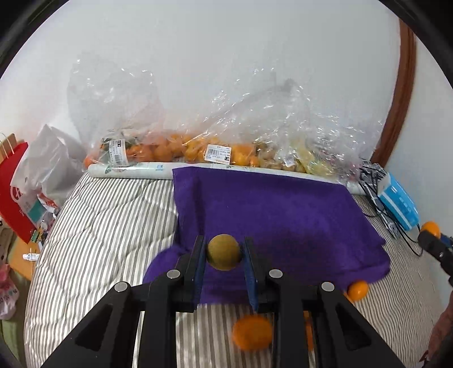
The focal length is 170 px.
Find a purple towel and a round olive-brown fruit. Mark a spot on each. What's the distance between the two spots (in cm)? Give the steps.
Purple towel: at (277, 209), depth ~ 28.7 cm
Round olive-brown fruit: at (224, 251), depth ~ 10.4 cm
Gap in the image plane ~ 9.1 cm
Depth gap = 28.7 - 10.4 = 18.3 cm
Straight-line distance = sqrt(gap in the image plane**2 + depth gap**2) = sqrt(9.1**2 + 18.3**2) = 20.4 cm
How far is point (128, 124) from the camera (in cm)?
28.7
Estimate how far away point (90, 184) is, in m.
0.287
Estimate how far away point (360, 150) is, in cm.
49.2
